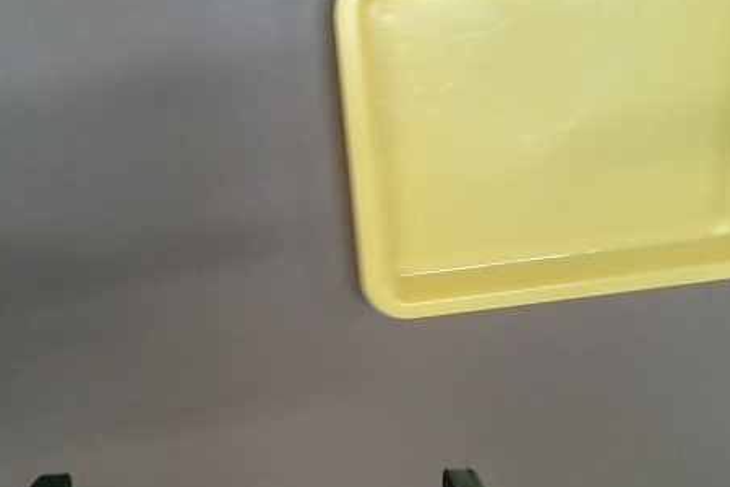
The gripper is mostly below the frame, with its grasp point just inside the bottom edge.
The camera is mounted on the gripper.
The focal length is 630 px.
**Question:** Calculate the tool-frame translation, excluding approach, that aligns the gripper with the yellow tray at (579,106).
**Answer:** right by 8.6 inches / up by 5.2 inches

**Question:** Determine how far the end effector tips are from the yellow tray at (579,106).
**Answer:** about 15.9 inches

